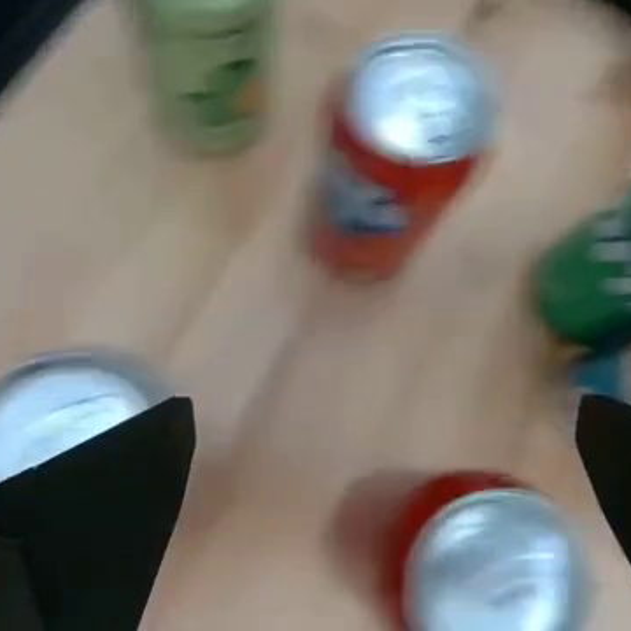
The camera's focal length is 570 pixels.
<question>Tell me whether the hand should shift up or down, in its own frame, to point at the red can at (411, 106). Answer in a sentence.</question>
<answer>In the gripper's frame, pointing straight at the red can at (411, 106) requires the gripper to move up.</answer>
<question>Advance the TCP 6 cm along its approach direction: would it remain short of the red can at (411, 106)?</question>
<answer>Yes.</answer>
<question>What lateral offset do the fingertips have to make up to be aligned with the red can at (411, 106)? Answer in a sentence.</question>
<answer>The TCP must translate sideways to align with the red can at (411, 106), by 0.6 in to the right.</answer>
